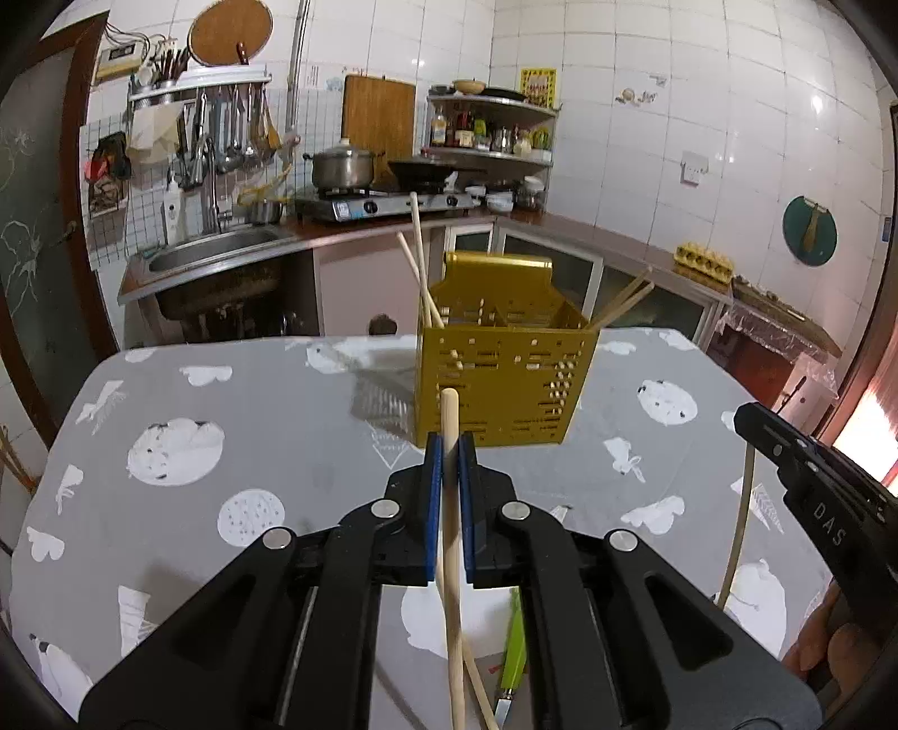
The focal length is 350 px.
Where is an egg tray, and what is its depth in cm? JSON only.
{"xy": [693, 257], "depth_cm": 120.7}
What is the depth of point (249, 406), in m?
0.34
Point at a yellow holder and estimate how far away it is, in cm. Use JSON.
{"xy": [522, 346], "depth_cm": 27.5}
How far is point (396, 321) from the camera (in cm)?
146.2
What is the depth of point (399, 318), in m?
1.47
